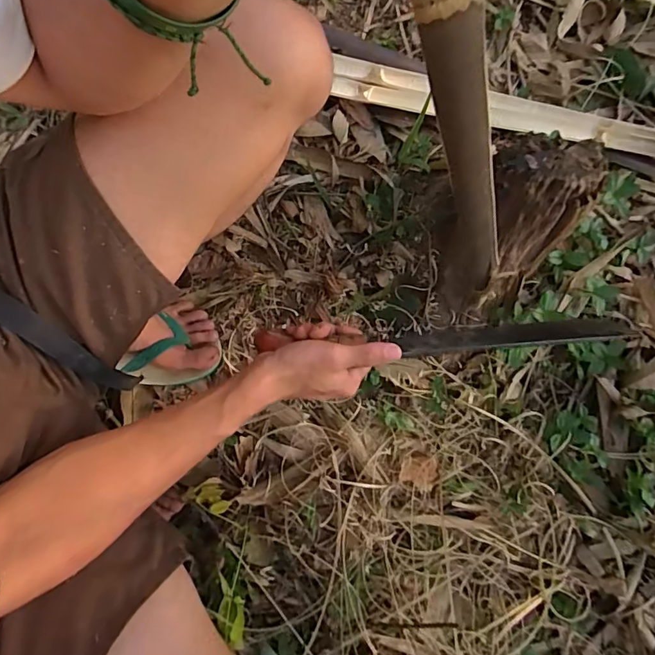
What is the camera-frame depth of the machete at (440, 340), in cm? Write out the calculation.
Opposite edges: (257, 347), (628, 332)
True size parallel to the image plane: about 35.6 cm
Size in the image = sqrt((628 - 257)^2 + (347 - 332)^2) = 371 px
Focal length: about 460 px
Depth = focal length * true size / size in the image = 460 * 35.6 / 371 = 44.1 cm
